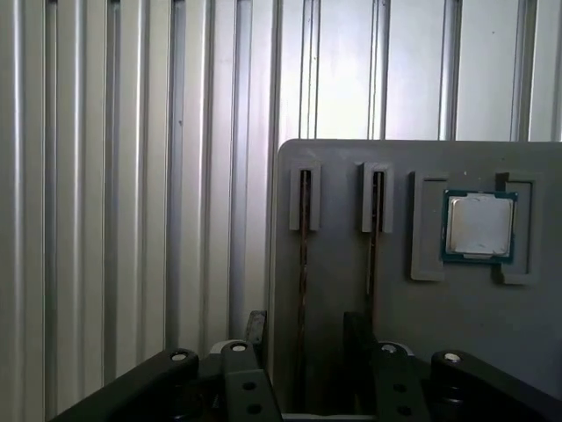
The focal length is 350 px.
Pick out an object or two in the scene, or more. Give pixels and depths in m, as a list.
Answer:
- grey holder [351,299]: 0.194 m
- processor chip [479,227]: 0.176 m

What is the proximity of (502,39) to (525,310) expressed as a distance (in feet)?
0.490

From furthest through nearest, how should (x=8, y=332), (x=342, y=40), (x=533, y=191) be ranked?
(x=8, y=332), (x=342, y=40), (x=533, y=191)

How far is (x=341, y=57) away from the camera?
0.196 meters

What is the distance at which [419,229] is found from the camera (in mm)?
180

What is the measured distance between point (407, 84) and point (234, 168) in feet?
0.357

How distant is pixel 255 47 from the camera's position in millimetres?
200

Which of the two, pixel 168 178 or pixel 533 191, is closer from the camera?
pixel 533 191

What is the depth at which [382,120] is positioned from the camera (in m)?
0.195

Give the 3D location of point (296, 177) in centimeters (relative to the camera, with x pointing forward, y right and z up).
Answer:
(17.3, 0.7, 1.9)

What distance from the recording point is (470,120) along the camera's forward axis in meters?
0.191

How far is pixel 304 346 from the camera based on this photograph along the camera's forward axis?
0.649 feet

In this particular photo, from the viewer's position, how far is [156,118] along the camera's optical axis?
0.677ft

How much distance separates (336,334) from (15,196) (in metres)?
0.214

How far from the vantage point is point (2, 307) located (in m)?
0.219

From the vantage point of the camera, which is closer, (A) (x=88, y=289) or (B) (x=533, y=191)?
(B) (x=533, y=191)

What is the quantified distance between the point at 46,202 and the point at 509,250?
0.268m

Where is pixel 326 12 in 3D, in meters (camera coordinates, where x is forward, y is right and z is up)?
(0.196, 0.026, 0.115)
